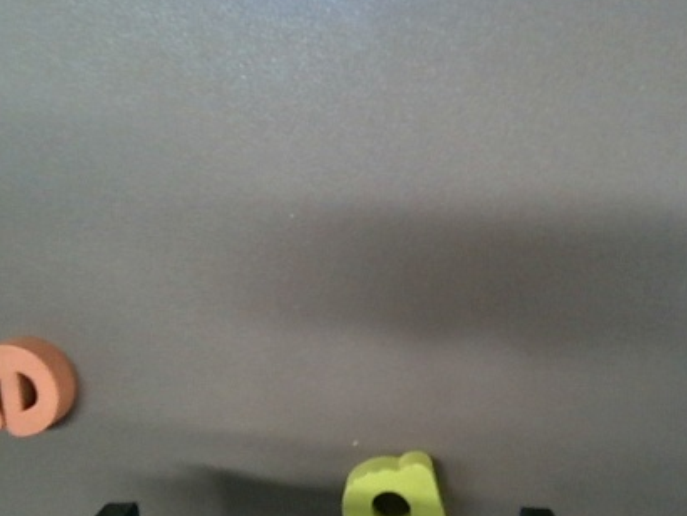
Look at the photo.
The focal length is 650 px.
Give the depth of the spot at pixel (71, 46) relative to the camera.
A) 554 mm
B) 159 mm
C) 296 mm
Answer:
B
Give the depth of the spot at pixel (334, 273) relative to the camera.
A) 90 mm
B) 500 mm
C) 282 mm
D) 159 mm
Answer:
D
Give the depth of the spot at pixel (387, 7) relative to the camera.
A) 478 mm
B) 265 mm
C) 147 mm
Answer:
C
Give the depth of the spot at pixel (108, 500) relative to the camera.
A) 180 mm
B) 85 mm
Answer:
A
